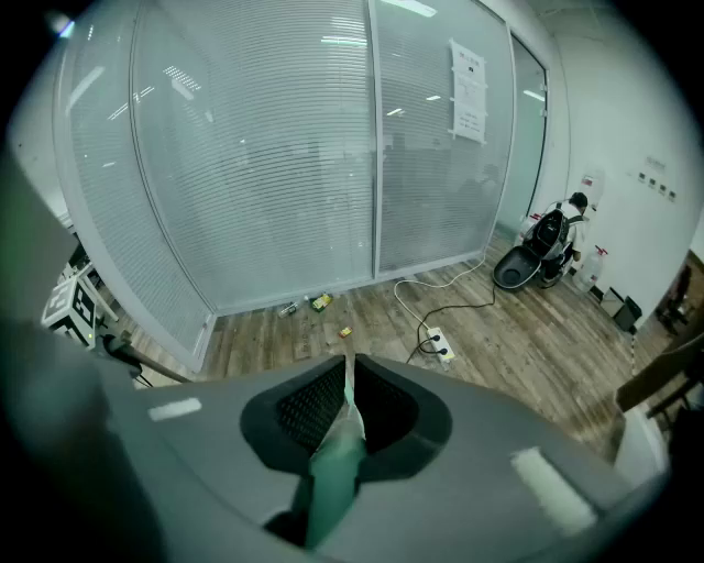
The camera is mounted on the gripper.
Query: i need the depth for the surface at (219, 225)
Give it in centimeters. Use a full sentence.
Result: The surface at (219, 225) is at a depth of 75.1 cm.
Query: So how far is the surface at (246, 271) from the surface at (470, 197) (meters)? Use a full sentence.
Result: The 3D distance between the surface at (246, 271) and the surface at (470, 197) comes to 1.697 m.
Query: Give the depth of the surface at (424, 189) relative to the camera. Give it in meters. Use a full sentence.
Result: Seen from the camera, the surface at (424, 189) lies at a depth of 0.955 m.
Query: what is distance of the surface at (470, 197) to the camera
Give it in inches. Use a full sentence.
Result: Along the camera's viewing axis, the surface at (470, 197) is 42.2 in out.
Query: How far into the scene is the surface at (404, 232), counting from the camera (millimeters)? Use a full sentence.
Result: The estimated depth of the surface at (404, 232) from the camera is 1111 mm.
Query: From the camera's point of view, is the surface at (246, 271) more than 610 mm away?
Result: yes
